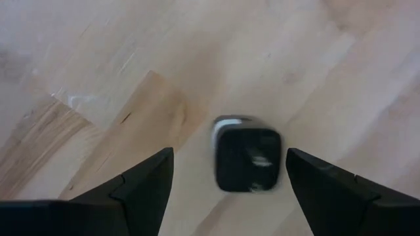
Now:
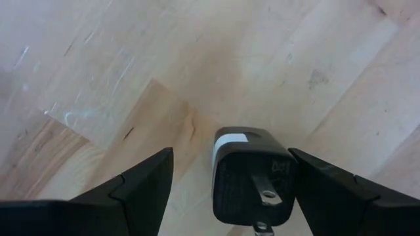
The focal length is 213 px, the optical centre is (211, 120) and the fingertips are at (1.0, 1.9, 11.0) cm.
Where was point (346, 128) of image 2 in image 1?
[318, 118]
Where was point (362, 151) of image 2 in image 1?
[332, 138]
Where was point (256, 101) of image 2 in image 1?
[239, 93]
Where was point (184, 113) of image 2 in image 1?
[178, 99]
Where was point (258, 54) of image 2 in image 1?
[242, 54]
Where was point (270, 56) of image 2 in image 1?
[252, 56]
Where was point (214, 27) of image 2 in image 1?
[207, 29]
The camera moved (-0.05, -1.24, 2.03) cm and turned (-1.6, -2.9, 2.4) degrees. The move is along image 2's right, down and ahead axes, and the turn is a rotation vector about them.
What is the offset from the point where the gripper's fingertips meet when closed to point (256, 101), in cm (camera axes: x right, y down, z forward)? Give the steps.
Match in image 1: (239, 93)
Lens distortion: small
Without the rotation = (239, 93) rotated by (1.6, 2.9, -2.4) degrees = (249, 85)
Parallax in y = 85 - 101 = -16 px
Pixels from centre = 85 - 120 = -35 px
Depth = (focal length * move down - pixels from centre * move ahead) / parallax = (213 * (-1.24) - (-35) * 2.03) / (-16) = (-264.12 - (-71.05)) / (-16) = -193.07 / (-16) = 12.1 cm
Right of the camera = (x - centre x) * depth / focal length = (256 - 211) * 12.1 / 213 = 2.6 cm
Down from the camera = (y - centre y) * depth / focal length = (101 - 120) * 12.1 / 213 = -1.1 cm
Offset = (right, down, depth) - fingertips = (2.6, -1.1, 12.1) - (1.0, 1.9, 11.0) = (1.6, -3.0, 1.1) cm
Between the fingers? no
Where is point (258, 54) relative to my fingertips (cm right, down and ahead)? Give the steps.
Match in image 1: (242, 54)
Lens distortion: small, but there's too little parallax to triangulate reliably
Estimated depth: about 12.2 cm
Right of the camera = (x - centre x) * depth / focal length = (258 - 211) * 12.2 / 213 = 2.7 cm
Down from the camera = (y - centre y) * depth / focal length = (54 - 120) * 12.2 / 213 = -3.8 cm
Offset = (right, down, depth) - fingertips = (2.7, -3.8, 12.2) - (1.0, 1.9, 11.0) = (1.7, -5.7, 1.2) cm
Between the fingers? no
